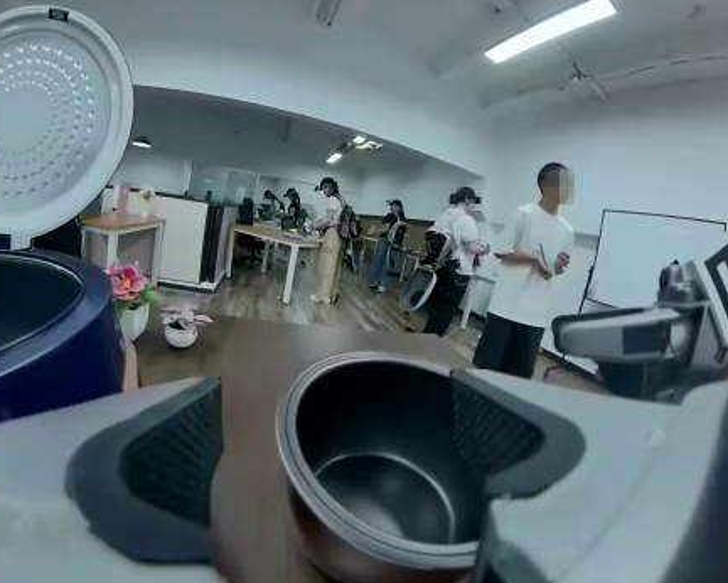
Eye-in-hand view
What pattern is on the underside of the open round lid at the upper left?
It has rings of small raised bumps or dimples.

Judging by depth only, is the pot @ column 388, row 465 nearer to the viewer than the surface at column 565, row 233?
Yes.

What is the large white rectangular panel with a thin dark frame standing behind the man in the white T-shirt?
It is a whiteboard on a stand.

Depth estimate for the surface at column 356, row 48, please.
215 cm.

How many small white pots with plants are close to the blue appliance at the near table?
Two.

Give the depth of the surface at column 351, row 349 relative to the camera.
61 cm.

